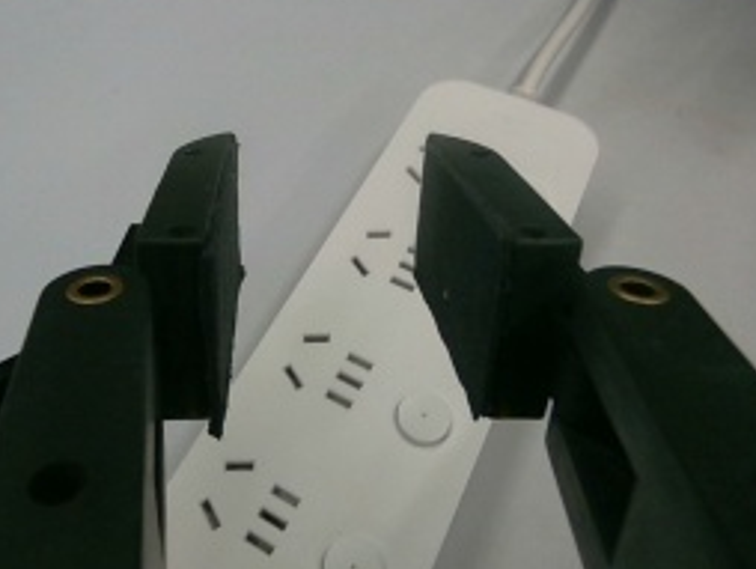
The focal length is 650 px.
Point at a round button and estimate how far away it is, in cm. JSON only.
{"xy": [424, 412], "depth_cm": 17.7}
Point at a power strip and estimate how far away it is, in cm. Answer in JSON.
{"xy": [322, 493], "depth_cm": 16.7}
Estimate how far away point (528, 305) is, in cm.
8.2
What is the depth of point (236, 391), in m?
0.185
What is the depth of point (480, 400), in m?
0.088
